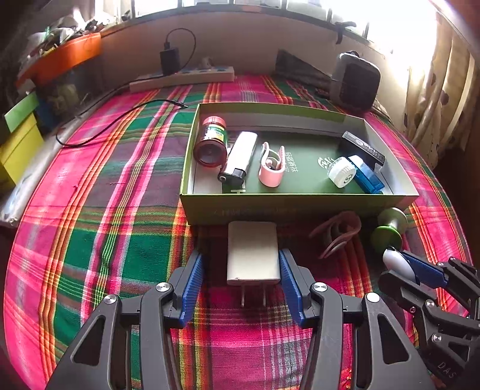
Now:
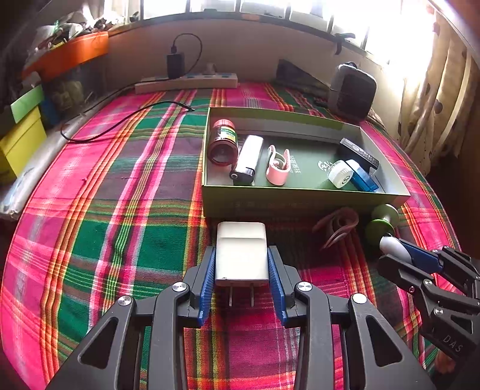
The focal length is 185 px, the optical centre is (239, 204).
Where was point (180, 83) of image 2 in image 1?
[175, 79]
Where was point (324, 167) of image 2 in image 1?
[325, 165]
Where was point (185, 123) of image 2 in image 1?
[176, 122]
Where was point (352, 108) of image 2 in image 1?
[355, 99]
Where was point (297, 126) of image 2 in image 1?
[295, 120]
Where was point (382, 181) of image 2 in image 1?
[388, 178]
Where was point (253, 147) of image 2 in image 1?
[246, 145]
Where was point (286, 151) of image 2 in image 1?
[282, 148]
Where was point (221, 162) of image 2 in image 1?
[209, 163]
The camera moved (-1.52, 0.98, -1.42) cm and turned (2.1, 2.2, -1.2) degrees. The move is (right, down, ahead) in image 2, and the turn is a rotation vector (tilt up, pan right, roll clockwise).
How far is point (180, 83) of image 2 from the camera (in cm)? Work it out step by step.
Match in image 1: (175, 79)
Lens distortion: too large to triangulate
Estimated depth: about 35.4 cm
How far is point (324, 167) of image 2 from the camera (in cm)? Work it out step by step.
Match in image 1: (325, 165)
Lens distortion: too large to triangulate
Estimated depth: about 21.0 cm
